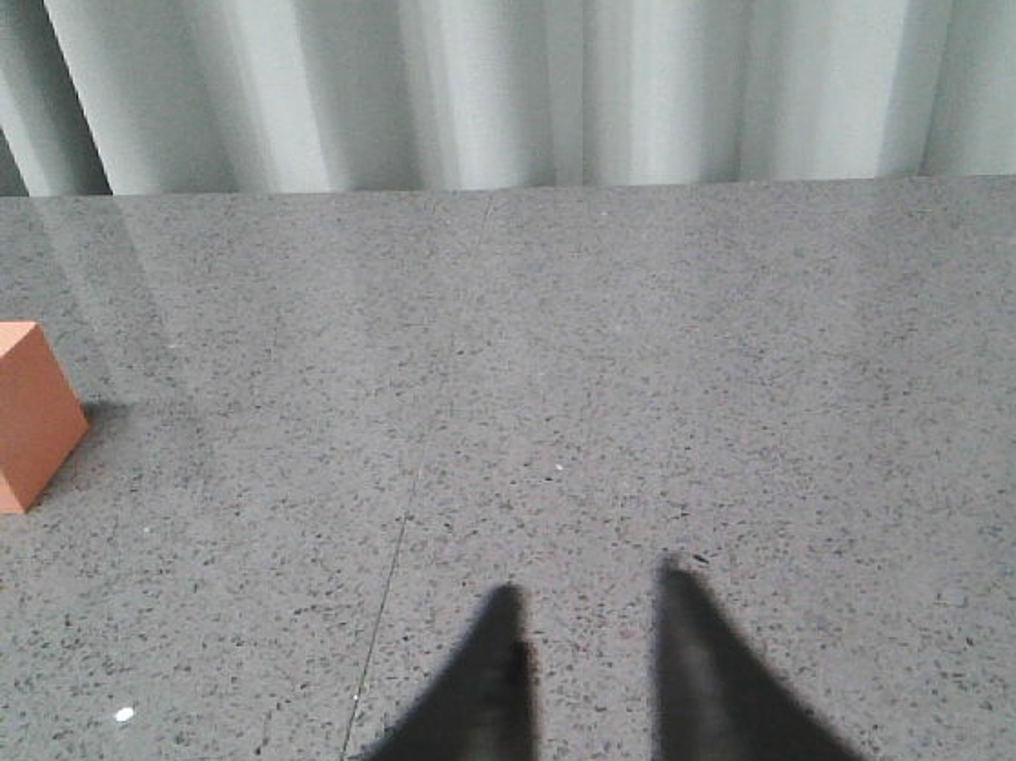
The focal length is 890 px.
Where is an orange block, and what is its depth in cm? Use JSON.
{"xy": [42, 419], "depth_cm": 40.2}
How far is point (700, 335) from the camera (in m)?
0.484
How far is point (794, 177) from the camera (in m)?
0.670
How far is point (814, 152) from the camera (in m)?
0.653
